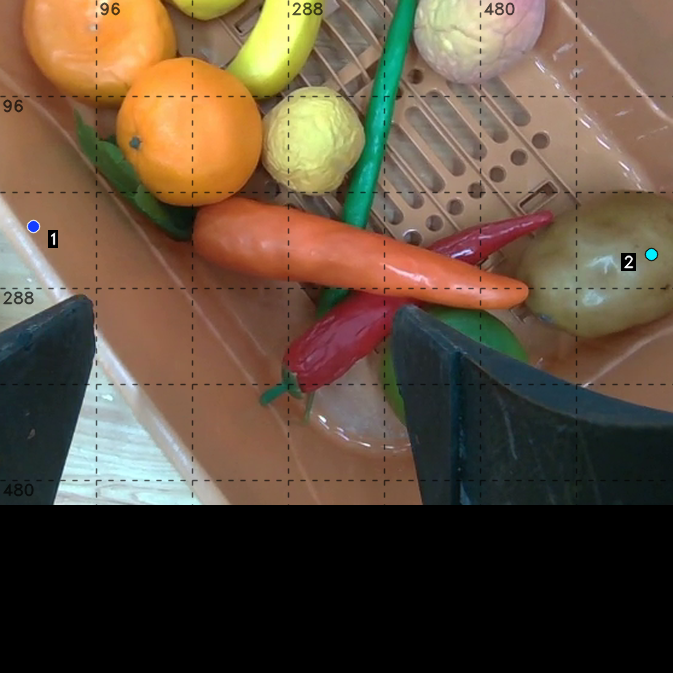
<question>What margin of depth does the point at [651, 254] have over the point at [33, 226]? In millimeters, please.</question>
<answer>96 millimetres</answer>
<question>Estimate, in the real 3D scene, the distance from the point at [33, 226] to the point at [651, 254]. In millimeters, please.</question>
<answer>271 millimetres</answer>
